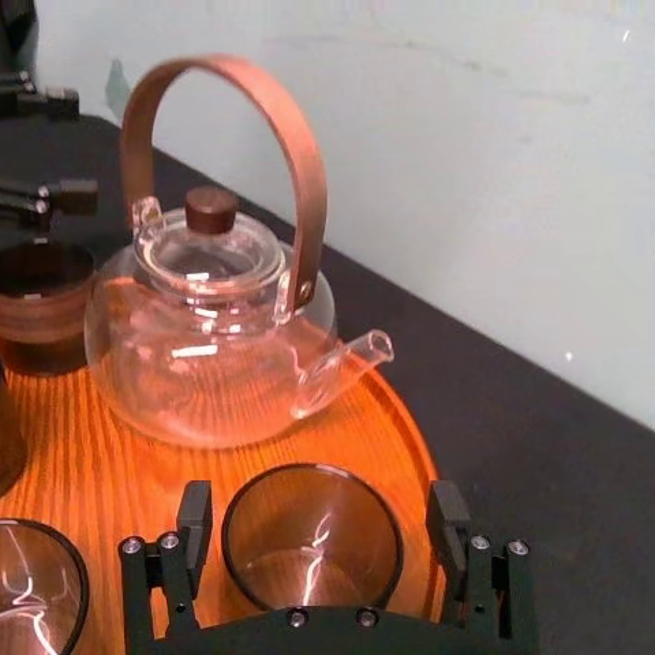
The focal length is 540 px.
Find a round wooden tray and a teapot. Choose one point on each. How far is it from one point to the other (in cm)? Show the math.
Round wooden tray: at (103, 483), depth ~ 27.1 cm
Teapot: at (212, 344), depth ~ 26.2 cm
Difference across the image ~ 9.1 cm
Depth difference = 27.1 - 26.2 = 0.9 cm
Straight-line distance = sqrt(difference across the image**2 + depth difference**2) = sqrt(9.1**2 + 0.9**2) = 9.1 cm
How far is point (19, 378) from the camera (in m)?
0.32
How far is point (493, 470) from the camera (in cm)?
30.9
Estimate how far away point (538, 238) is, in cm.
37.3
